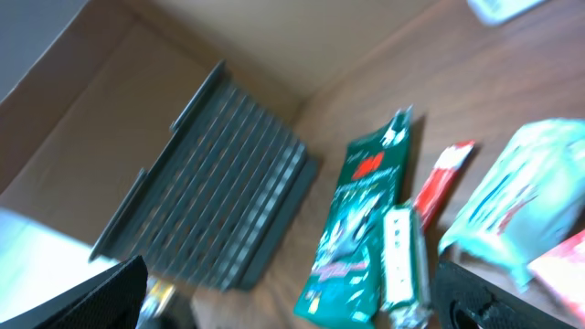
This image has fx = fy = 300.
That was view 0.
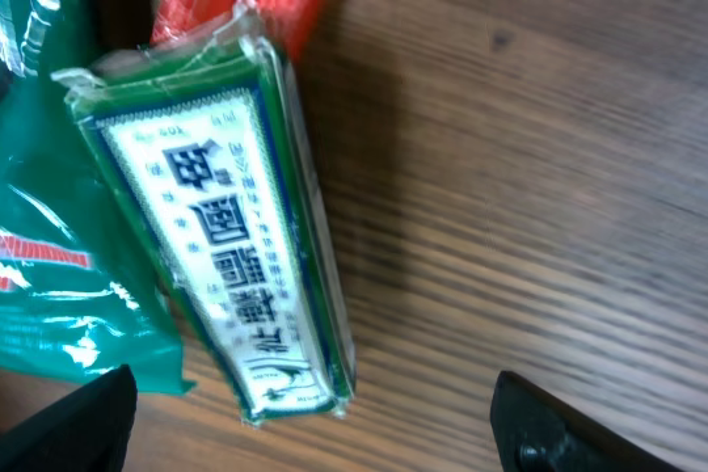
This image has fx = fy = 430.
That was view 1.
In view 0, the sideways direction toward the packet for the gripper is right.
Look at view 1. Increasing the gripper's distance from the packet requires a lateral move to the right.
